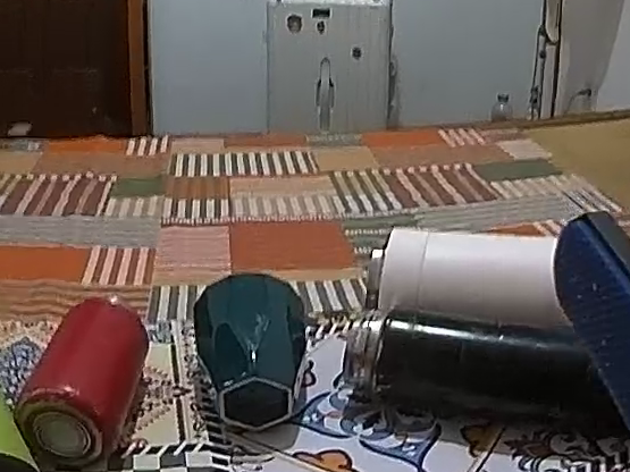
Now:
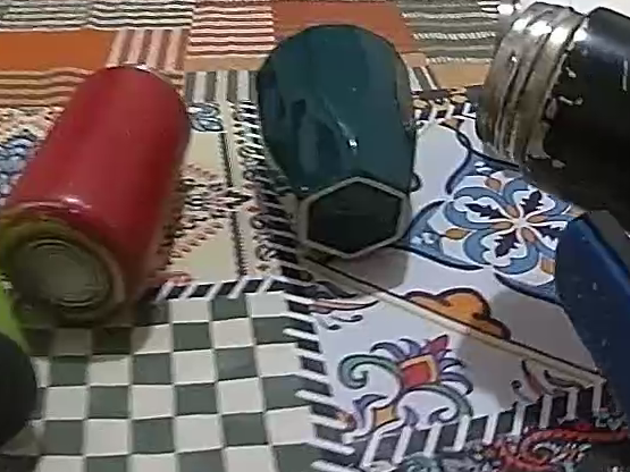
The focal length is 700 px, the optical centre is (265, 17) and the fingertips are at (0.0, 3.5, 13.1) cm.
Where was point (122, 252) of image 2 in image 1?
[101, 423]
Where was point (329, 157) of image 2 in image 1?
[239, 364]
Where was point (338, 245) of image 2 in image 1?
[248, 422]
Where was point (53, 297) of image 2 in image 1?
[55, 450]
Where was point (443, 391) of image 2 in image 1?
out of view
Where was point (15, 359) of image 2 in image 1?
out of view
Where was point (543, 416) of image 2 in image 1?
out of view
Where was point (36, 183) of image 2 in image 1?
[42, 377]
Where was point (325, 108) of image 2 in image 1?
[237, 331]
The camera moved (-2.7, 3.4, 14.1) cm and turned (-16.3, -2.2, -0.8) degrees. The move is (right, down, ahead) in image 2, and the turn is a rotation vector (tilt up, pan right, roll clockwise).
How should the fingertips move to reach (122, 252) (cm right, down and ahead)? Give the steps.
Same point in image 1: (101, 423)
Lens distortion: too large to triangulate
Depth by eye ≈ 22.5 cm
Right of the camera ≈ -4.9 cm
Down from the camera ≈ 8.0 cm
From the fingertips = (right, down, depth) − fingertips = (-4.9, 8.0, 22.5) − (0.0, 3.5, 13.1) = (-4.9, 4.5, 9.4) cm
Is that point where the fingertips would close? no
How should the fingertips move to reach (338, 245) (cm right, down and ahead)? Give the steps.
Same point in image 1: (248, 422)
Lens distortion: too large to triangulate
Depth by eye ≈ 26.7 cm
Right of the camera ≈ 2.9 cm
Down from the camera ≈ 9.1 cm
From the fingertips = (right, down, depth) − fingertips = (2.9, 9.1, 26.7) − (0.0, 3.5, 13.1) = (2.9, 5.6, 13.6) cm
Is that point where the fingertips would close? no
